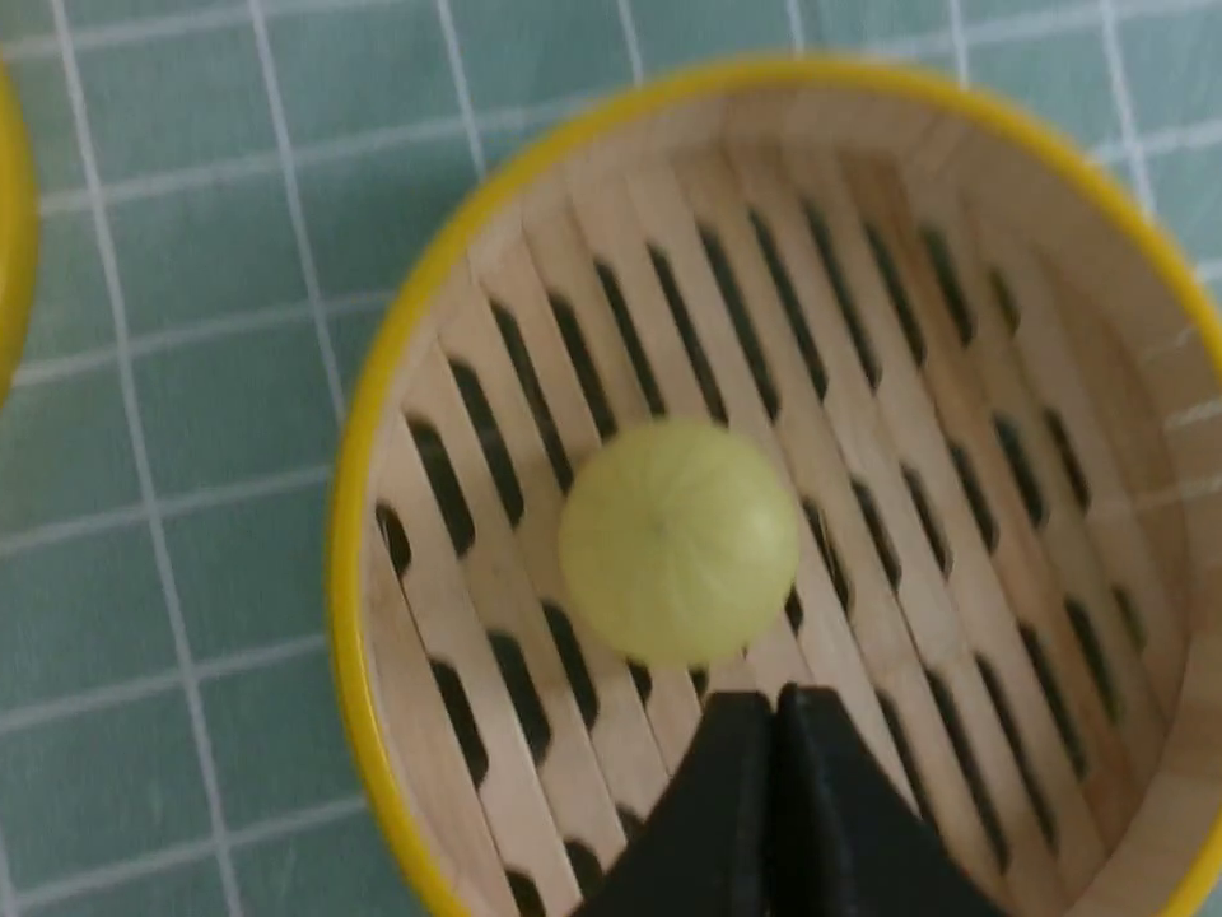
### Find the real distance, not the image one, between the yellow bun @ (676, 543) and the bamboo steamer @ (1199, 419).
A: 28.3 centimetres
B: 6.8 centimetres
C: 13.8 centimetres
C: 13.8 centimetres

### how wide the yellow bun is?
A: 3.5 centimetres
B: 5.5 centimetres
B: 5.5 centimetres

